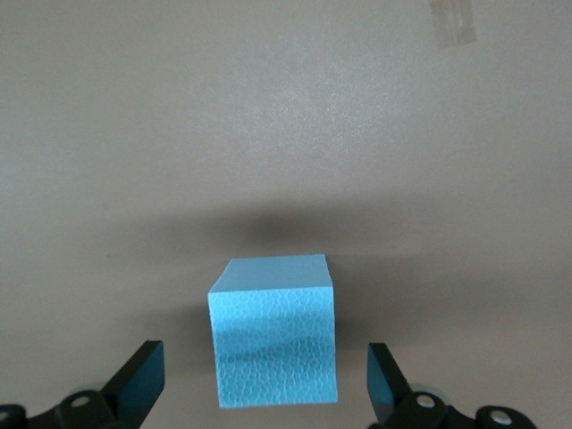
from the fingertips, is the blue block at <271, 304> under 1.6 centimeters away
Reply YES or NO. NO
